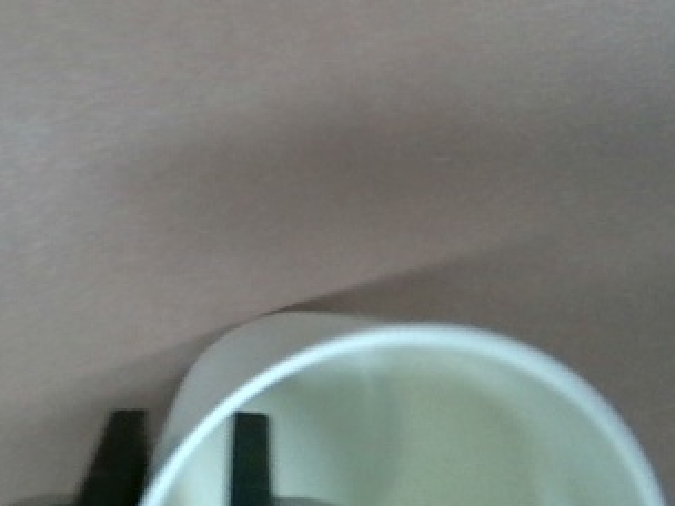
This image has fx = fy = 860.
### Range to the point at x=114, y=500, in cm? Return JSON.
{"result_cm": 13.1}

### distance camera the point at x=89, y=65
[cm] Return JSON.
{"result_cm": 19.2}

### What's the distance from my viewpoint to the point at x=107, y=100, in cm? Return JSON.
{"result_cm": 19.4}

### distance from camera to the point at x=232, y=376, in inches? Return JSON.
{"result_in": 5.6}

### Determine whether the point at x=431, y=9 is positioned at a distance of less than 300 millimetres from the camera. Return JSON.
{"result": true}

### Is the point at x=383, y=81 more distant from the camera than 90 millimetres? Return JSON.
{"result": true}

